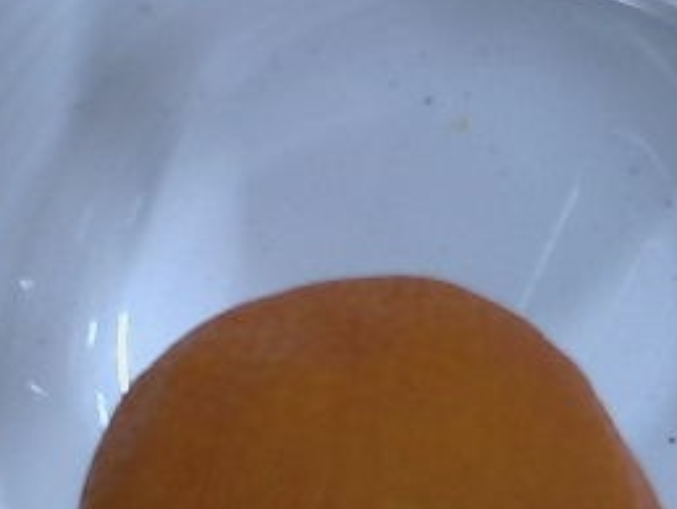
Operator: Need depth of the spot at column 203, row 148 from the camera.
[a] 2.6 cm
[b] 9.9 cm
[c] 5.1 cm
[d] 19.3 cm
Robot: [d] 19.3 cm
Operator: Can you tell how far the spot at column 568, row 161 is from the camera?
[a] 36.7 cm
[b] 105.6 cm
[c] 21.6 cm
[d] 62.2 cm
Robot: [c] 21.6 cm
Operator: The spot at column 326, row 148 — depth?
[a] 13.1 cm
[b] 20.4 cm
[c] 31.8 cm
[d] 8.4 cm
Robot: [b] 20.4 cm
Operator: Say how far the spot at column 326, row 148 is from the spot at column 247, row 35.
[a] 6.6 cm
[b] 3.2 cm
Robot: [b] 3.2 cm
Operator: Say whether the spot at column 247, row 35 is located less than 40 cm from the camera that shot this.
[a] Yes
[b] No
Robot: [a] Yes
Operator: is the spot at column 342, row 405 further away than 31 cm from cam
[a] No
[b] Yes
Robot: [a] No
